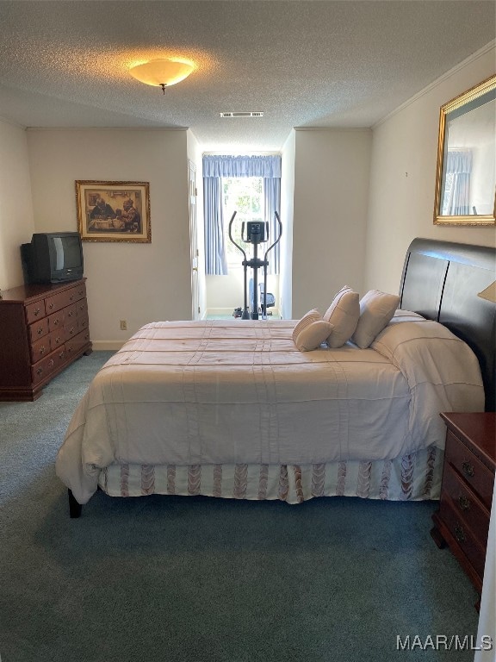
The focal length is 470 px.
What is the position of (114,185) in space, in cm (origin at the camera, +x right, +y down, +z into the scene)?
(-142, -154, 502)

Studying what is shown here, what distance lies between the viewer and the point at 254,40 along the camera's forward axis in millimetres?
2539

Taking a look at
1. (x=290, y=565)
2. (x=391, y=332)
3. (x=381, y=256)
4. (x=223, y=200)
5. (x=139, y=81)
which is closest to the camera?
(x=290, y=565)

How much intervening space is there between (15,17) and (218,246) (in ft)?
16.3

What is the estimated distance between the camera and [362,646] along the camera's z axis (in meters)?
1.61

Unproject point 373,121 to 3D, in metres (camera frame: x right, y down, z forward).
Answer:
(1.21, -2.02, 4.56)

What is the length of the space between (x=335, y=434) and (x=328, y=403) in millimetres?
153

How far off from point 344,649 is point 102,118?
14.9 feet

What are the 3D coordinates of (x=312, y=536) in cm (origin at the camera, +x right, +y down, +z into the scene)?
(30, 95, 219)

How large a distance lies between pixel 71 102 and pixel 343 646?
13.4 feet

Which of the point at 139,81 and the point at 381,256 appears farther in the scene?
the point at 381,256

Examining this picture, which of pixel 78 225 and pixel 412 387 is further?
pixel 78 225

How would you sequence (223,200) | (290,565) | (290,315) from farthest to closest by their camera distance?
1. (223,200)
2. (290,315)
3. (290,565)

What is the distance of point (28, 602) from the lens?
181cm

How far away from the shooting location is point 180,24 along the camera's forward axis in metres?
2.33

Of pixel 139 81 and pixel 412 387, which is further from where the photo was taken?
pixel 139 81

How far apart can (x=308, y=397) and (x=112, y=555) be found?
1.12 m

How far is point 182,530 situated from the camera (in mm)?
2236

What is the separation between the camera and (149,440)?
2.27 metres

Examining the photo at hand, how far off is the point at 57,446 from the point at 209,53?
8.48 feet

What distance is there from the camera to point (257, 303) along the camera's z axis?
5.98 m

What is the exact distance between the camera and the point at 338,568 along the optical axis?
77.9 inches

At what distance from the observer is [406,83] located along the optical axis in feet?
10.9
